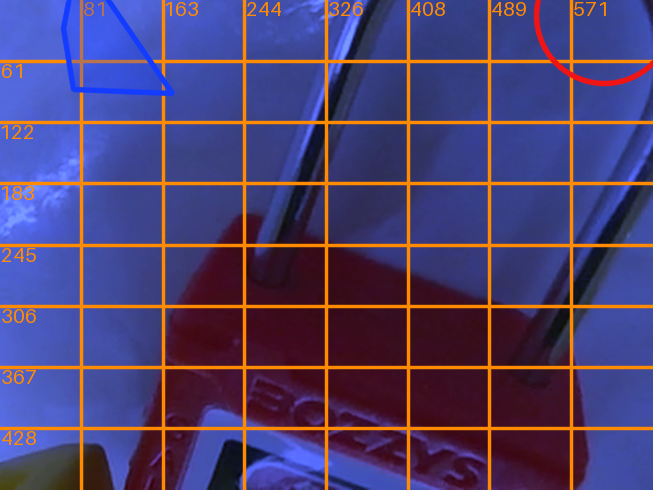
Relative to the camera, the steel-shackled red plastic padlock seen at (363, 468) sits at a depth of 0.074m.
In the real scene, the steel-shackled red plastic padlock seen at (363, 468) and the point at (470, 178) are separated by 0.029m, point to point.
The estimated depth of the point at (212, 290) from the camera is 0.075m.
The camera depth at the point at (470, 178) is 0.079m.
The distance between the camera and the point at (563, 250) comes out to 0.081m.
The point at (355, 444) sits 0.073m from the camera.
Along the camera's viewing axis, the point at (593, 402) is 0.089m out.
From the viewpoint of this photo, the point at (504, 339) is 0.081m away.
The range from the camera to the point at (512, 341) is 0.081m.
